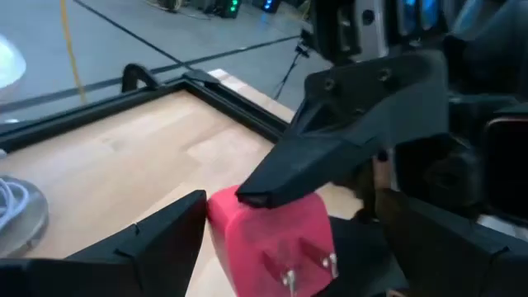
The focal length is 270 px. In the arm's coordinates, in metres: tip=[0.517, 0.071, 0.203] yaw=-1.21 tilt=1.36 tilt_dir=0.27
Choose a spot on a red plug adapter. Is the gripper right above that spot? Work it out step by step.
Red plug adapter: at (274, 242)
Spot straight below the gripper: (290, 197)
Offset right in the picture ≈ -0.011 m
Offset up in the picture ≈ -0.028 m
Picture right, in the arm's axes = (cos(yaw), sin(yaw)) = (cos(-1.21), sin(-1.21)) = (0.353, -0.936)
Picture up, in the arm's axes = (-sin(yaw), cos(yaw)) = (0.936, 0.353)
Move = offset right × picture right + offset up × picture up = -0.011 × (0.353, -0.936) + (-0.028) × (0.936, 0.353) = (-0.030, 0.000) m
Target = tip + move = (0.517, 0.071) + (-0.030, 0.000) = (0.487, 0.071) m
Length of the move = √((-0.030)² + 0.000²) = 0.030 m
Lined up (within 0.02 m)? 0.030 ≥ 0.02, so no
